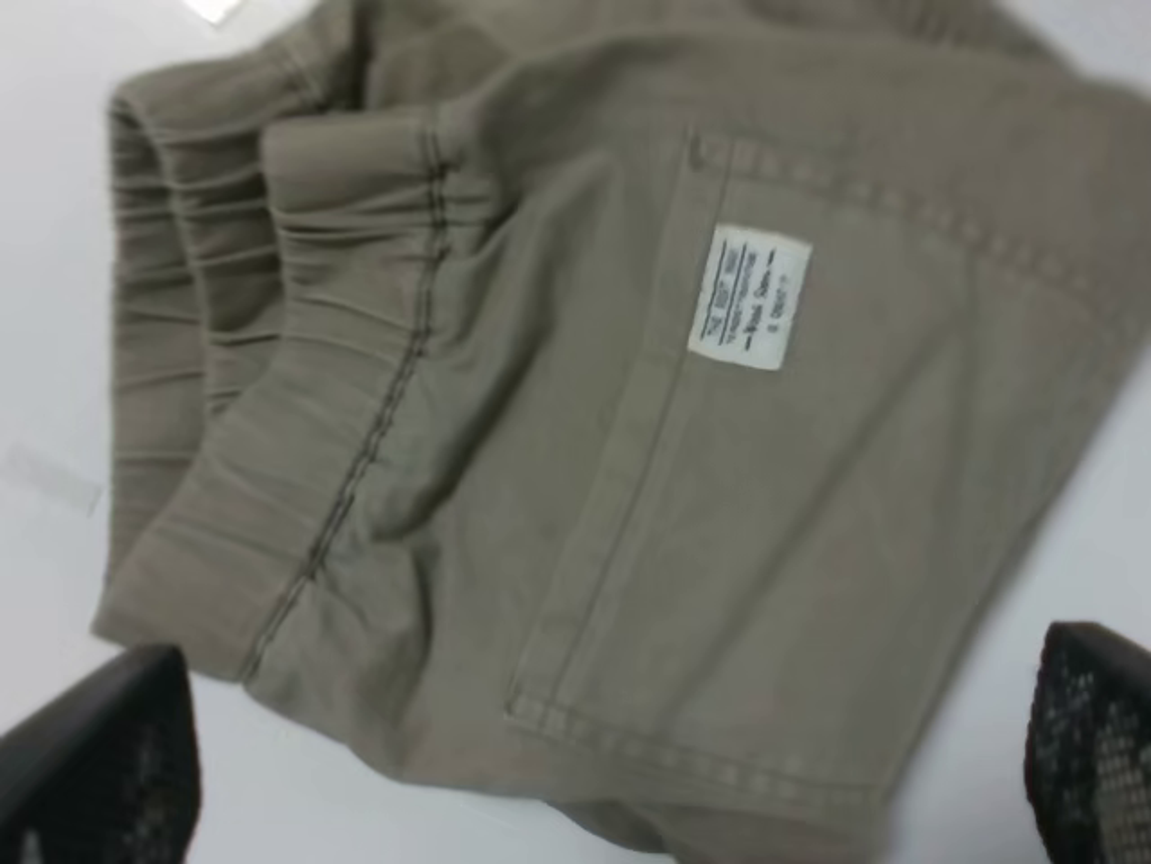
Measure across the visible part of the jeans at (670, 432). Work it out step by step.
Real size ≈ 30.4 cm
Endpoints: (114, 432), (1092, 432)
Size in pixels = 1092 − 114 = 978 px
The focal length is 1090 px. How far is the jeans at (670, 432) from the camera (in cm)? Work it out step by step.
Depth = focal length × real size ÷ size in pixels = 1090 × 30.4 ÷ 978 = 33.9 cm
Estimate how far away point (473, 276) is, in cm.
32.0
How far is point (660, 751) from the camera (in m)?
0.30
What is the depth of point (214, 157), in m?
0.30
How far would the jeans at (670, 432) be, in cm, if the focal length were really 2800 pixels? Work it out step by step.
Depth = focal length × real size ÷ size in pixels = 2800 × 30.4 ÷ 978 = 87.0 cm
